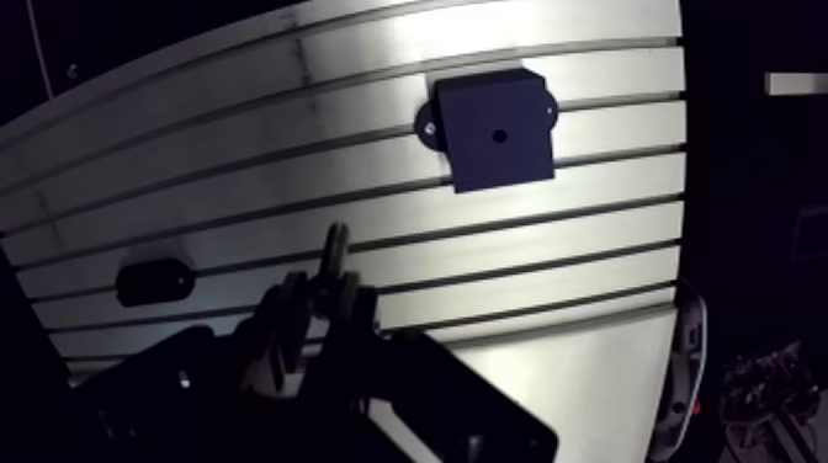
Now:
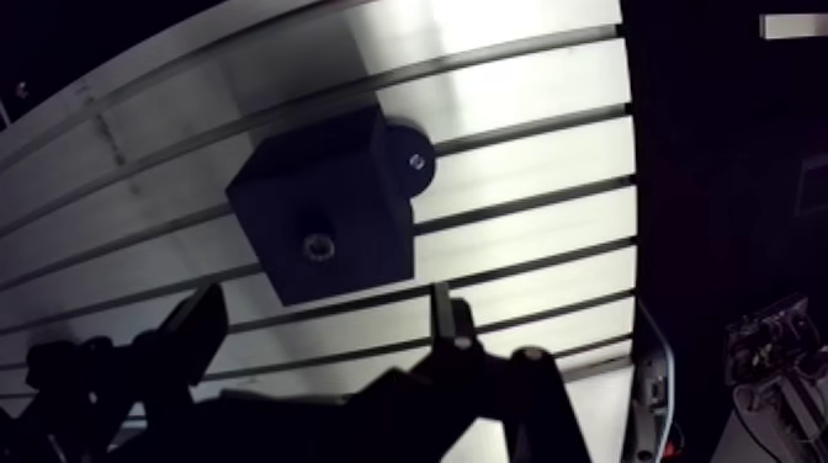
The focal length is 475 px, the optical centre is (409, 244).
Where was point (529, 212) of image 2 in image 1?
[613, 163]
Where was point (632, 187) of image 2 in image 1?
[683, 154]
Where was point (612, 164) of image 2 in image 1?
[670, 134]
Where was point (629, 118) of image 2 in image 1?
[682, 103]
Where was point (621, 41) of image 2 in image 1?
[681, 48]
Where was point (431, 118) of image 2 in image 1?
[557, 84]
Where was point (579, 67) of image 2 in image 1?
[653, 63]
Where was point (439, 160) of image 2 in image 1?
[559, 115]
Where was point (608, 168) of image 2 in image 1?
[667, 136]
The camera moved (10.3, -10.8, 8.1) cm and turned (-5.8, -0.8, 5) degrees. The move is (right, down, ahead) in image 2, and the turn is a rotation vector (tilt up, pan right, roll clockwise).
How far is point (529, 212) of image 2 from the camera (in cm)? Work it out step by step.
Same point in image 1: (613, 163)
Lens distortion: too large to triangulate
Depth by eye ≈ 30.0 cm
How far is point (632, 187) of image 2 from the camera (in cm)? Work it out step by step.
Same point in image 1: (683, 154)
Lens distortion: too large to triangulate
Depth by eye ≈ 29.1 cm
